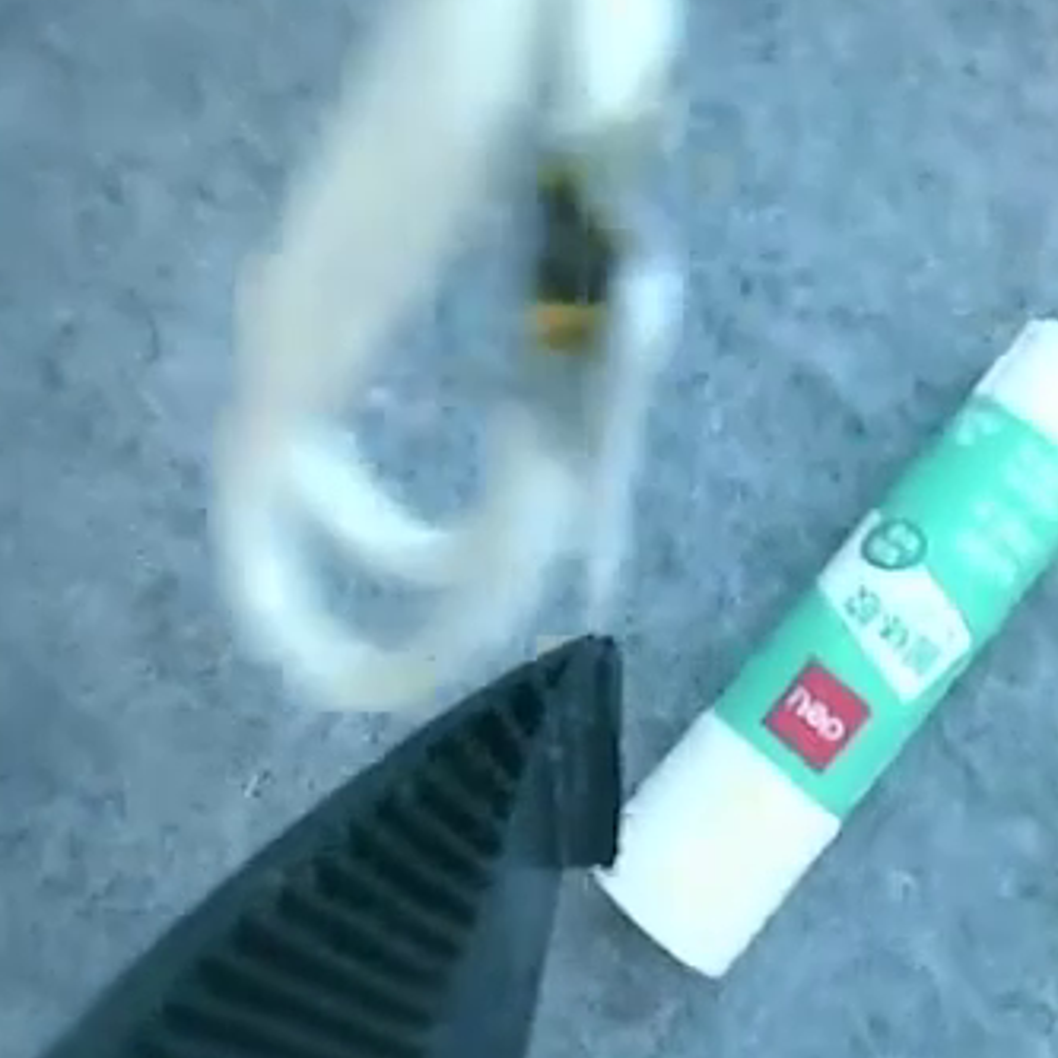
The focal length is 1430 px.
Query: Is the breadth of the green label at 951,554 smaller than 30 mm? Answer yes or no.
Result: yes
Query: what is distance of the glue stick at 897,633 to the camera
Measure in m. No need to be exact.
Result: Its depth is about 0.16 m.
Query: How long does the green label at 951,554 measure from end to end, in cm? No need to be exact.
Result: Roughly 5 cm.
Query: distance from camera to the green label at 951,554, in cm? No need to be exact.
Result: Approximately 16 cm.
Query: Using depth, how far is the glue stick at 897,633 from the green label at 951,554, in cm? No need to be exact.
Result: I'd say 1 cm.
